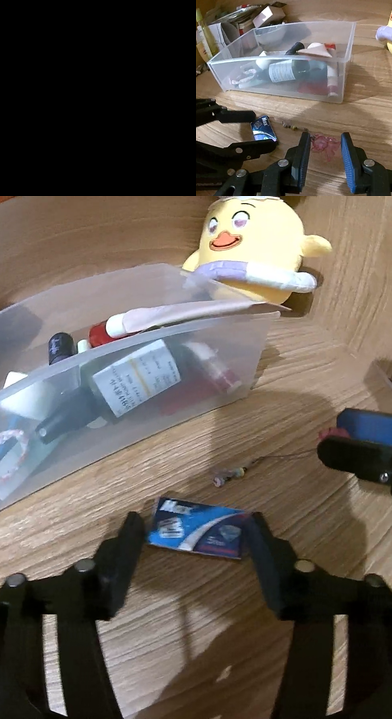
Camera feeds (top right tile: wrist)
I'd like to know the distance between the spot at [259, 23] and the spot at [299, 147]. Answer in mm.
approx. 382 millimeters
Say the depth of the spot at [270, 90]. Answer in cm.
approx. 22.6 centimeters
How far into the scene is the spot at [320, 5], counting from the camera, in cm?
approx. 32.6 centimeters
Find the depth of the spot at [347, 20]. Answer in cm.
approx. 32.2 centimeters
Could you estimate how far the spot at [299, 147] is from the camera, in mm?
approx. 95 millimeters
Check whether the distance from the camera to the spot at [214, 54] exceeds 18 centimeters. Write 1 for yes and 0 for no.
1
